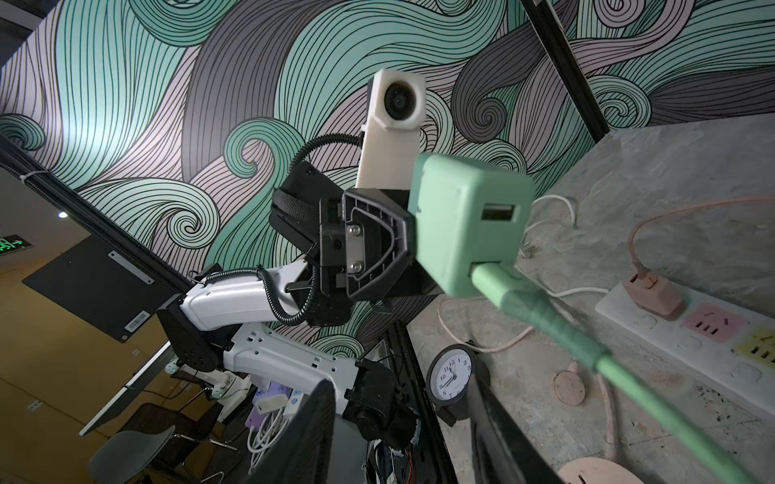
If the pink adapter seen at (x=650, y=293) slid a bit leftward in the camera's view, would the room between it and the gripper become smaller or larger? smaller
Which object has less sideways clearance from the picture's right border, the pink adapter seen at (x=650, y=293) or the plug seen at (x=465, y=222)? the pink adapter
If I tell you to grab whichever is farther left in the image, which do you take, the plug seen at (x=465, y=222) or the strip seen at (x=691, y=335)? the plug
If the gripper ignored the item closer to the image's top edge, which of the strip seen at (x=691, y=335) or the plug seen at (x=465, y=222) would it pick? the strip
